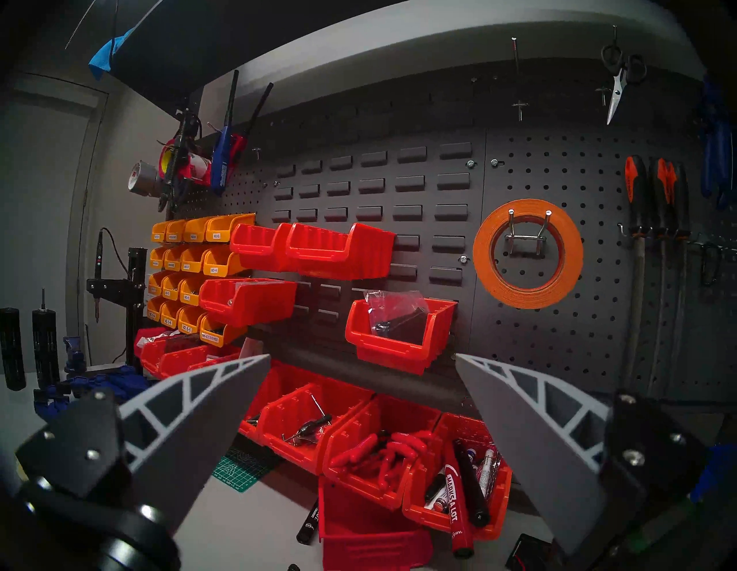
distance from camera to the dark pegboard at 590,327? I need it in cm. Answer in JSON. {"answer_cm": 34.2}
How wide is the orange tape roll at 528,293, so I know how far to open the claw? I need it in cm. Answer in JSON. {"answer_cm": 11.3}
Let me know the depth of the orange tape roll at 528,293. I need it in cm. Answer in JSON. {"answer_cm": 28.6}
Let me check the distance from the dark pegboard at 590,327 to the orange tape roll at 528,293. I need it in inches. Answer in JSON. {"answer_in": 6.0}
